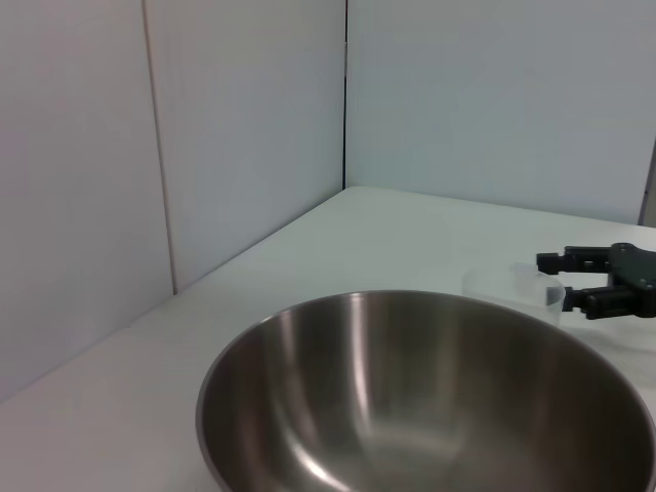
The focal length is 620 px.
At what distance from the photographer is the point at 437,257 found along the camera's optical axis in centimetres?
67.9

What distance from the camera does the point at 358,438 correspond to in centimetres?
40.1

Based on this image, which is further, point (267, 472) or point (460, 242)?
point (460, 242)

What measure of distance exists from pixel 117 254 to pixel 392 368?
25.3cm

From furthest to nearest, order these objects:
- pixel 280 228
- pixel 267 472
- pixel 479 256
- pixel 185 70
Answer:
pixel 280 228 > pixel 479 256 > pixel 185 70 > pixel 267 472

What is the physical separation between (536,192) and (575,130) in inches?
3.55

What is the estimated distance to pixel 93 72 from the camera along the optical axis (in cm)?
46.9

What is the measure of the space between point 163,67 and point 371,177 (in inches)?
17.02

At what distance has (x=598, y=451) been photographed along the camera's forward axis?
0.33 meters

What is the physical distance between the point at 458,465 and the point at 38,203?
0.33 metres

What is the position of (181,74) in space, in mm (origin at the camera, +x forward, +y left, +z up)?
(557, 123, 155)

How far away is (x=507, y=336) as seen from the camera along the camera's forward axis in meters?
0.39

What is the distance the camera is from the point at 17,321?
17.60 inches

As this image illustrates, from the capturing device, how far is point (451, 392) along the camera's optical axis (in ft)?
1.34

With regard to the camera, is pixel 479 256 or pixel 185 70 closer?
pixel 185 70

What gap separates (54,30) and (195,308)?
25.9cm

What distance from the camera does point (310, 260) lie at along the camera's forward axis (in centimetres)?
67.2

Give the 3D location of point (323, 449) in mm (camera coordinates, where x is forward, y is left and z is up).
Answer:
(389, -1, -125)

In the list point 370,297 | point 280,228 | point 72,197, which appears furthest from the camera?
point 280,228

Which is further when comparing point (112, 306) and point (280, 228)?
point (280, 228)

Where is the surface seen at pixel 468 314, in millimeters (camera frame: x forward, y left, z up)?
(407, -96, -43)

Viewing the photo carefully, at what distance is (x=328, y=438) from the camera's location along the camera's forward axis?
1.295 ft

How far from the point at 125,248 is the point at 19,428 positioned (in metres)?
0.17
